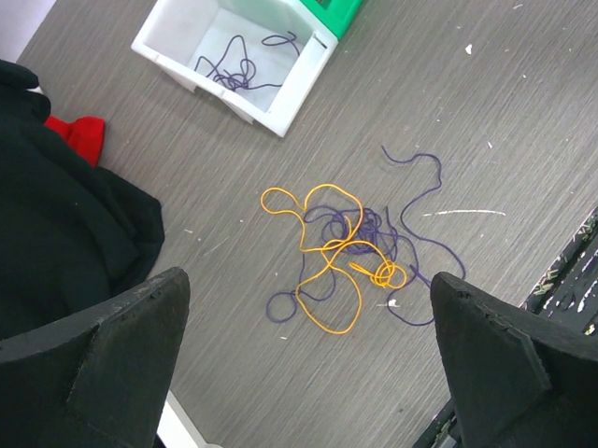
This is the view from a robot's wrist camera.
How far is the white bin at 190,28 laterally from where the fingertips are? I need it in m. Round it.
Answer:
0.14 left
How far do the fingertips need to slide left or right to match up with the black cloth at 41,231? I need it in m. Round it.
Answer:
0.26 left
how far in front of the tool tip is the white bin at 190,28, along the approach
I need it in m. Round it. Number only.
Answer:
0.40
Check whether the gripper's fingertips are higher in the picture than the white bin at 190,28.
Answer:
No
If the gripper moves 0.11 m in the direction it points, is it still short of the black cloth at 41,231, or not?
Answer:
Yes
